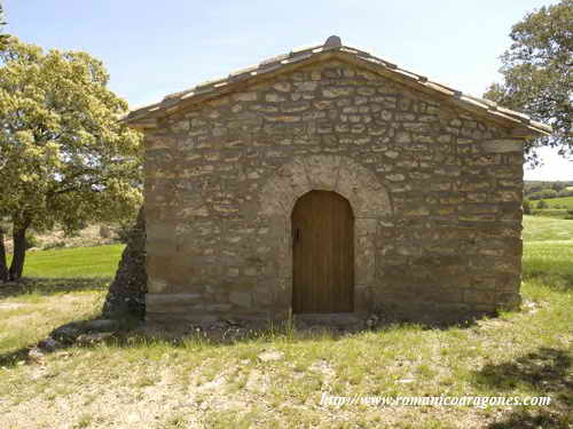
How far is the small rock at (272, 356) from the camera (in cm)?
506.2
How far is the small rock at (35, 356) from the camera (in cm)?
537.5
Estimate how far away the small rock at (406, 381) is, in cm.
428.5
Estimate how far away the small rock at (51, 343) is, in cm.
581.2
